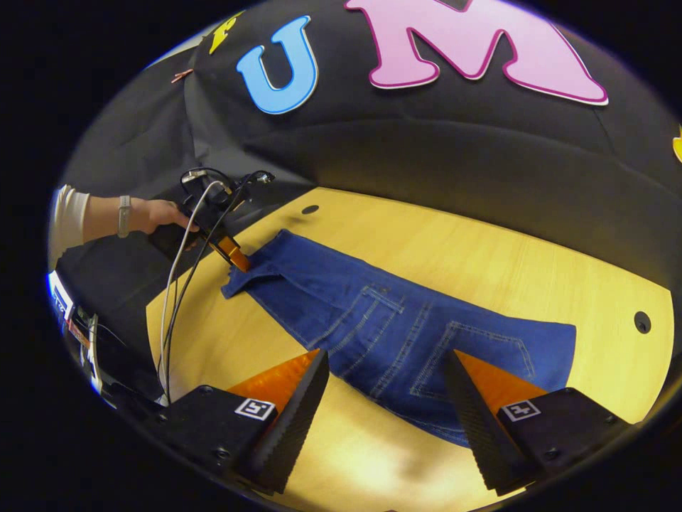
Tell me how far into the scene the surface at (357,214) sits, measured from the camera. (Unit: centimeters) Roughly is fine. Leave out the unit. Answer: 58
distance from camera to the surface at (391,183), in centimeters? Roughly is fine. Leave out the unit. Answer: 52
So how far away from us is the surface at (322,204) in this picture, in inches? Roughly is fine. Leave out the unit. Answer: 27
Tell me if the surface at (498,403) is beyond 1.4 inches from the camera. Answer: Yes.
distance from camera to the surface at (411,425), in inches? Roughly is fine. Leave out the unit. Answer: 7
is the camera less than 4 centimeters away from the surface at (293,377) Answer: No.
